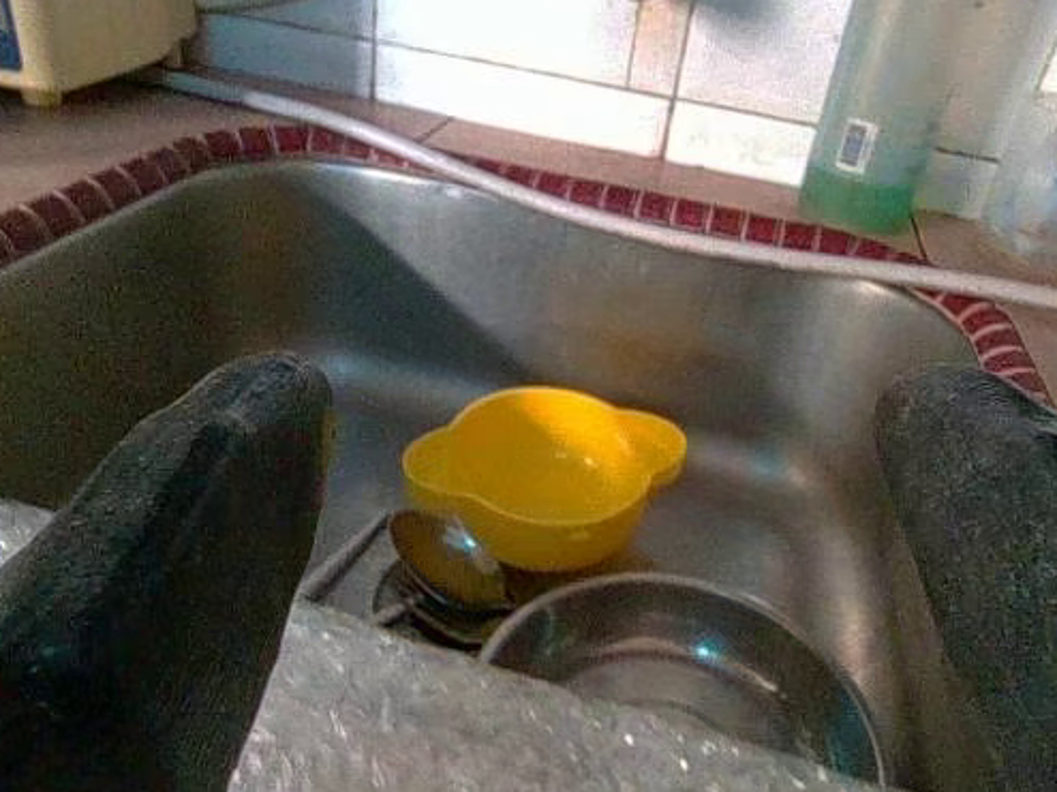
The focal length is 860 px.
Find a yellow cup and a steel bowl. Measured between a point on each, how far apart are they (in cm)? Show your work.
Yellow cup: pixel (533, 467), depth ≈ 44.2 cm
Steel bowl: pixel (692, 656), depth ≈ 39.0 cm
Difference in the image plane ≈ 10.7 cm
Depth difference = 44.2 - 39.0 = 5.2 cm
Total distance = √(difference in the image plane² + depth difference²) = √(10.7² + 5.2²) = 11.9 cm
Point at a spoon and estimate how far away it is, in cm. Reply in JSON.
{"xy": [435, 561], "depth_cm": 41.6}
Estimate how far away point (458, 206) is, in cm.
47.8
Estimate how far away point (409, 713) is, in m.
0.149
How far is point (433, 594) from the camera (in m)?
0.410
